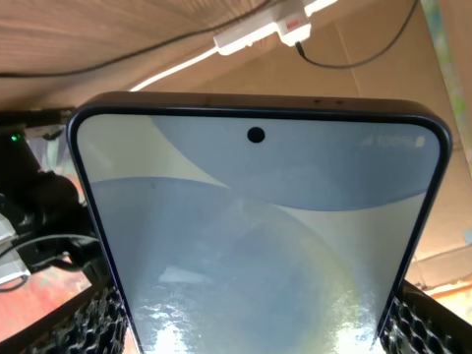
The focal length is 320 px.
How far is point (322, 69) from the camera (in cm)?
89.0
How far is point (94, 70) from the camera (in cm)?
43.0
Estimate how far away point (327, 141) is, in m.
0.062
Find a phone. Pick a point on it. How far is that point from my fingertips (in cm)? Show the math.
Where the fingertips would meet: at (258, 290), depth ≈ 9.5 cm
Phone: at (262, 193), depth ≈ 6.9 cm
Ahead = object depth - fingertip depth = 6.9 - 9.5 = -2.6 cm
Right of the fingertips ≈ 0.1 cm
Down from the fingertips ≈ -3.0 cm
Straight-line distance = √(ahead² + right² + down²) = √((-2.6)² + 0.1² + (-3.0)²) = 4.0 cm
